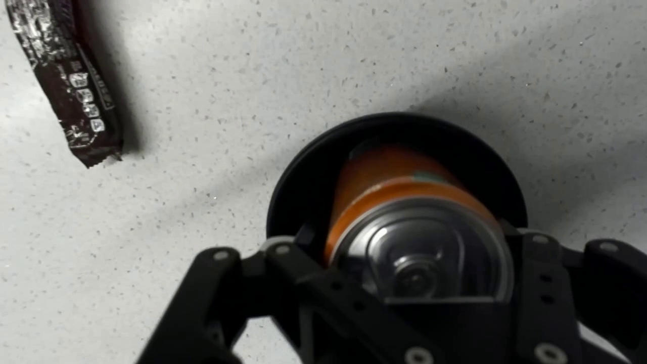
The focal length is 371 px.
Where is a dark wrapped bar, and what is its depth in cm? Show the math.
Location: (71, 91)
Edge pixels: (40, 86), (95, 65)
Size in the image = √((95 - 40)² + (86 - 65)²) = 59 px
Actual size ≈ 3.0 cm
Depth = focal length · actual size / size in the image = 371 · 3.0 / 59 = 18.9 cm
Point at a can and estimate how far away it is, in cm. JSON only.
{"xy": [404, 188], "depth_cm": 12.0}
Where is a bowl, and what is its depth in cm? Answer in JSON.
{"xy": [298, 188], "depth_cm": 18.7}
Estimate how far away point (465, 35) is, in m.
0.199
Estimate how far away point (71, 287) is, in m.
0.276
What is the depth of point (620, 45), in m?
0.195
